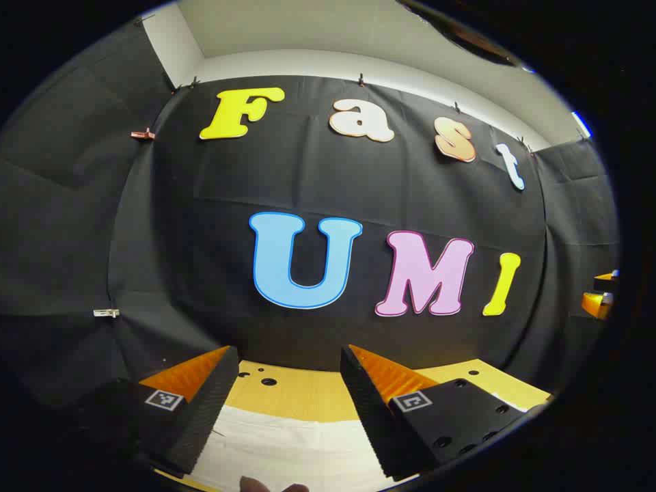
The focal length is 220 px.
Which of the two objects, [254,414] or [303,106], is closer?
[254,414]

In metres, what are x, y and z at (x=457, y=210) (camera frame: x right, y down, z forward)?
(0.462, -0.141, 0.667)

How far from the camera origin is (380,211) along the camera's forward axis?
2.195ft

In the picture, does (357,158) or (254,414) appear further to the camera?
(357,158)

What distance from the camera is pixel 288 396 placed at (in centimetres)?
55.4

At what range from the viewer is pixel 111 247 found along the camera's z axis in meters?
0.485

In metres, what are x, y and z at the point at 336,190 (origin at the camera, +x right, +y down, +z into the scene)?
(0.030, -0.195, 0.657)

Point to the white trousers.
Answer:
(285, 447)

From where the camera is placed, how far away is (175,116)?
0.603 metres

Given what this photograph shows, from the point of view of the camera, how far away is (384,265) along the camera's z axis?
66.9 cm

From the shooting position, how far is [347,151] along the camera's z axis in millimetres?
667

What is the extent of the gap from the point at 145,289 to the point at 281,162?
0.704 meters

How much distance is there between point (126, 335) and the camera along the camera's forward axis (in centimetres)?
46.1

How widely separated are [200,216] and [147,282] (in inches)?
13.89

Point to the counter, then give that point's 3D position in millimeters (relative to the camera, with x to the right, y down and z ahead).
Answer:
(305,393), at (-51, 575, 593)

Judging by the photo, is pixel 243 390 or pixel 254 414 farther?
pixel 243 390

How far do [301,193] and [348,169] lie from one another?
0.589ft

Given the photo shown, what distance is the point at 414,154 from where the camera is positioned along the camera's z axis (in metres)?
0.677

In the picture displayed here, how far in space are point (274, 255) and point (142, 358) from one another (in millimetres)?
685
